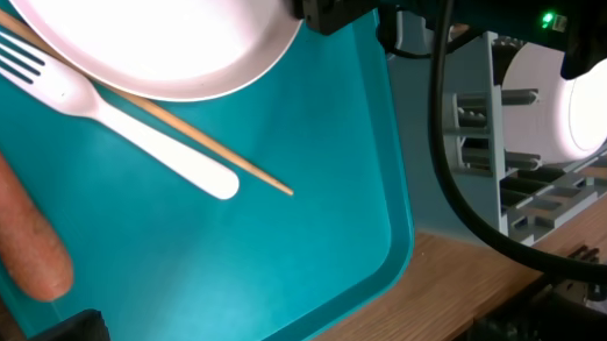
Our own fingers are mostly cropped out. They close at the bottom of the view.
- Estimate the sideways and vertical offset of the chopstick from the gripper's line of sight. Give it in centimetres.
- 15 centimeters to the left, 7 centimeters up
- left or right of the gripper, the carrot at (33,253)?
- Left
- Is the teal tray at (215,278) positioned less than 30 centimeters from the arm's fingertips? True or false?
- True
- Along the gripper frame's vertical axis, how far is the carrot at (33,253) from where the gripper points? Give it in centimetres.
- 5 centimeters down
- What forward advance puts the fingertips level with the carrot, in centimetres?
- Around 10 centimeters
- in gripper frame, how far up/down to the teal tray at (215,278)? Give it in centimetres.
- 11 centimeters down
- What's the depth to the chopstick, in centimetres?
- Around 20 centimeters
